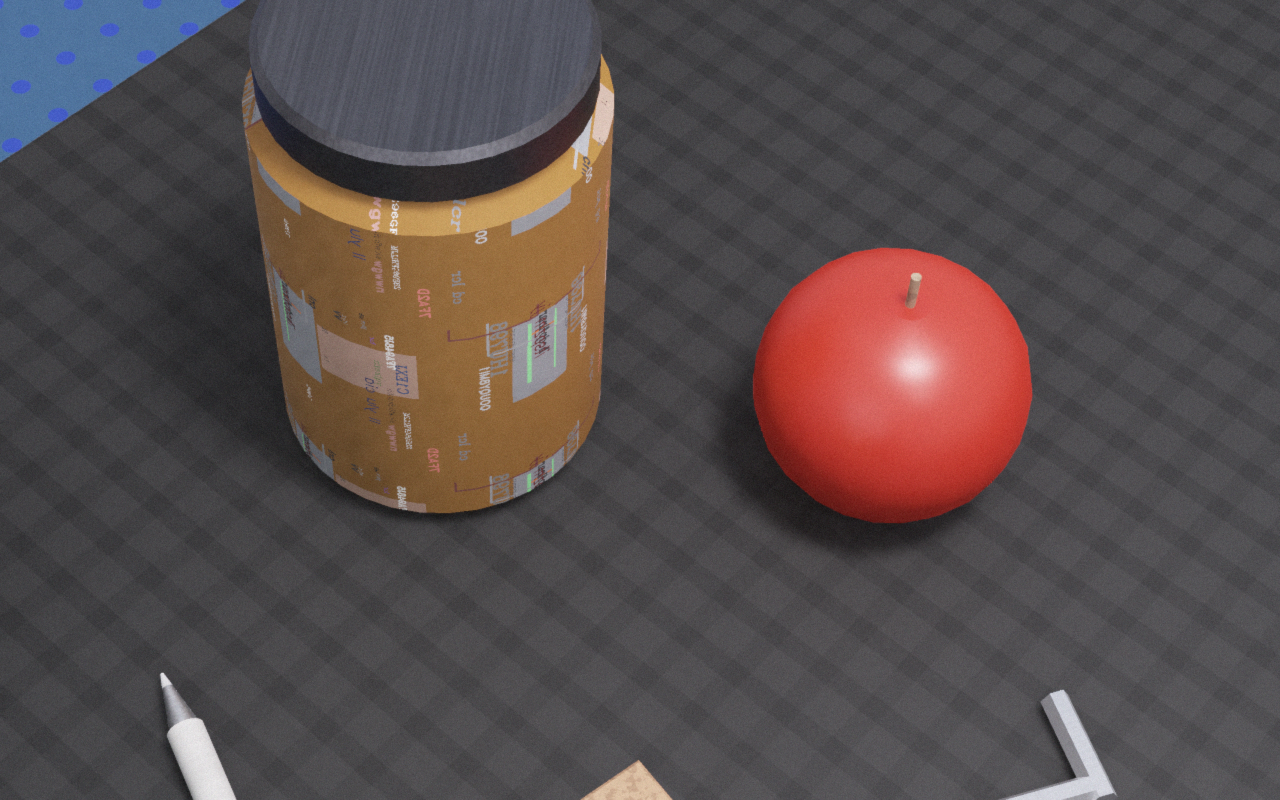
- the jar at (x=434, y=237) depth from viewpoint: 0.446 meters
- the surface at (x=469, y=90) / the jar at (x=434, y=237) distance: 0.032 meters
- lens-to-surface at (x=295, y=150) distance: 0.445 meters
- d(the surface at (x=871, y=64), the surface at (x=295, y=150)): 0.249 meters
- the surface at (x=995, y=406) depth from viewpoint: 0.502 meters
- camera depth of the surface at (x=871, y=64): 0.642 meters
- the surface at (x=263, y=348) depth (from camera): 0.566 meters
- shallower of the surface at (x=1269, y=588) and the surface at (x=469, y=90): the surface at (x=469, y=90)
